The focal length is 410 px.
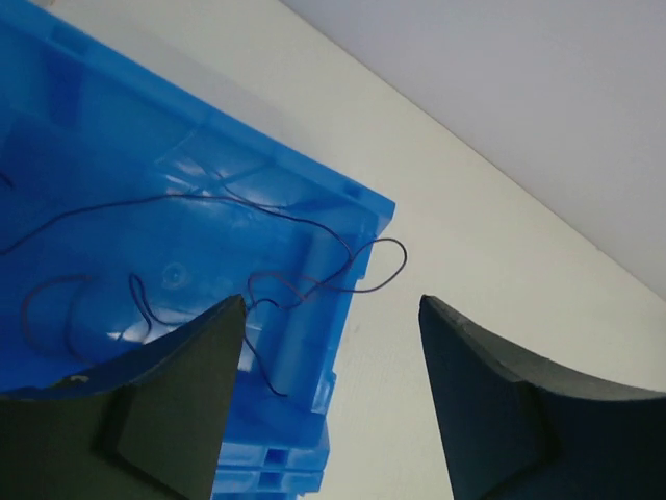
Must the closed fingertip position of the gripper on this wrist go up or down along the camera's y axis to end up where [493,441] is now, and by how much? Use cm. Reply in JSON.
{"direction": "down", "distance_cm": 2.0}

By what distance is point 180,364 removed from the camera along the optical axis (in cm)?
8.9

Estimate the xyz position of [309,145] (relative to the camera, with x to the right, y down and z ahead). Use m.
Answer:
(-0.016, -0.089, 0.336)

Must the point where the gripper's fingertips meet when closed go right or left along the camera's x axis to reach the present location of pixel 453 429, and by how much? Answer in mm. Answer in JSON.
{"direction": "right", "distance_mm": 35}

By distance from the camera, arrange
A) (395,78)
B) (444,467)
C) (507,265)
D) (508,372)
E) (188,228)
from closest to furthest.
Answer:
(508,372) → (188,228) → (395,78) → (444,467) → (507,265)

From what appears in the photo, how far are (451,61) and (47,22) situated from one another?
0.918 ft

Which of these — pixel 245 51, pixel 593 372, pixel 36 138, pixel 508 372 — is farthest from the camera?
pixel 593 372

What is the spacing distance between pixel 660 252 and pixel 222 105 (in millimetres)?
631

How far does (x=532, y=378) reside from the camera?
7.3 centimetres

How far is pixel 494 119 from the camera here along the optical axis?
38.6 centimetres

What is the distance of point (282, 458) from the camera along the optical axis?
20.4cm

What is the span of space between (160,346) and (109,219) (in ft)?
0.633

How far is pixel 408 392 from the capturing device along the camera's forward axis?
40.0 centimetres

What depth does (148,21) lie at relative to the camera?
26.9 cm

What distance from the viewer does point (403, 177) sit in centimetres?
39.2

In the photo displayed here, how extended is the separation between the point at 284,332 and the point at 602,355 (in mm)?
578

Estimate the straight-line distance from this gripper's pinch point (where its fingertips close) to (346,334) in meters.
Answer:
0.215

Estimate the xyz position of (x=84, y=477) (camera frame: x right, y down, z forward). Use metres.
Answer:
(-0.036, 0.033, 0.061)

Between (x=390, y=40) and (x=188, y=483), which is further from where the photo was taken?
(x=390, y=40)

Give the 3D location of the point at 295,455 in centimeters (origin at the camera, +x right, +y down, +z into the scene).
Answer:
(-1.7, 10.2, 20.6)

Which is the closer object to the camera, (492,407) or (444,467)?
(492,407)

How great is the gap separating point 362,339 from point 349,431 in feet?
0.270

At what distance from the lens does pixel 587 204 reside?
1.643 feet

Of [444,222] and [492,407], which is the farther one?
[444,222]

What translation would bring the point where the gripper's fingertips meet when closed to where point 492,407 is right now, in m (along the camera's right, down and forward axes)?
(0.034, 0.013, -0.069)

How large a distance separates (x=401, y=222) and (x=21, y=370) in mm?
304

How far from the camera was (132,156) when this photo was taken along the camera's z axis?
255mm
